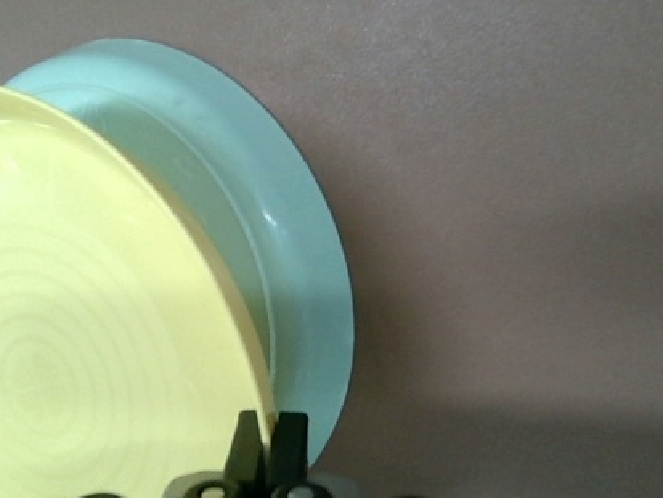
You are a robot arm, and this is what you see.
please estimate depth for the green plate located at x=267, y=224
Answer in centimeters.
19.3cm

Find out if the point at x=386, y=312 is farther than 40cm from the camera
no

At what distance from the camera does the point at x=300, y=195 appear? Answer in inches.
7.6in

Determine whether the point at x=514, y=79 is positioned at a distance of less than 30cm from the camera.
yes

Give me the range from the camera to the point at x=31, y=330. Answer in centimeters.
19.8cm

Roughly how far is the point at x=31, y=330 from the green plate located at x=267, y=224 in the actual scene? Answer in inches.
3.3in

